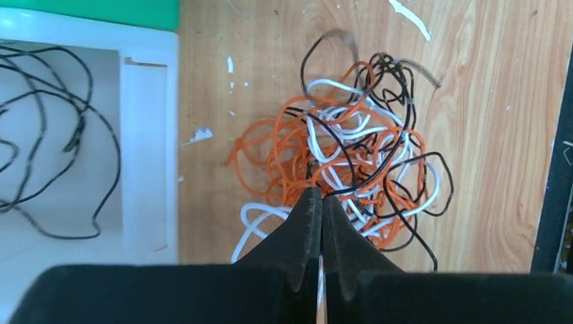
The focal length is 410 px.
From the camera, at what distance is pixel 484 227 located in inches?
10.31

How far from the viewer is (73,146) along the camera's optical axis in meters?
0.226

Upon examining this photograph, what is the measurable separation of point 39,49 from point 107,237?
103mm

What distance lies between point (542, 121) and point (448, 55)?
0.263 ft

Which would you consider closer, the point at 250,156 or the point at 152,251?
the point at 152,251

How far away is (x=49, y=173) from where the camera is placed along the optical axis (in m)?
0.227

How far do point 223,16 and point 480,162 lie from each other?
0.180 metres

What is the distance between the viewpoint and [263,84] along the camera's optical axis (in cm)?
23.0

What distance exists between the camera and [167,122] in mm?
198

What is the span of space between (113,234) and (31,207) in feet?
0.145

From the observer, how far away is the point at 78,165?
0.228m

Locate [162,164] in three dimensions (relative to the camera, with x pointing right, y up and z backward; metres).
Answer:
(-0.059, -0.001, -0.201)

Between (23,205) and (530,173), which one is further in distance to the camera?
(530,173)

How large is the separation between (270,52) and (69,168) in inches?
4.92

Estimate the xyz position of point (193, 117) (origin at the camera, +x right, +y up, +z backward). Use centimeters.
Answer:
(-5.1, 2.5, -23.1)

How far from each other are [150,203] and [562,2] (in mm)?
265

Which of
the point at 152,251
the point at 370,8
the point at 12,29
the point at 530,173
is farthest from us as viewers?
the point at 530,173

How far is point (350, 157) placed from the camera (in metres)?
0.200

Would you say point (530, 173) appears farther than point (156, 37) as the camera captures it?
Yes

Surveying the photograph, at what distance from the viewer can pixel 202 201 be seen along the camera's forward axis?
242mm

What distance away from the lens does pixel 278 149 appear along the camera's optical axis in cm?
23.2

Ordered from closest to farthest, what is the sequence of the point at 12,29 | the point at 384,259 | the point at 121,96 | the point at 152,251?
1. the point at 384,259
2. the point at 12,29
3. the point at 121,96
4. the point at 152,251

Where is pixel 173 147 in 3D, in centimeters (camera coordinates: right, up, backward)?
(-5.5, 0.7, -20.4)
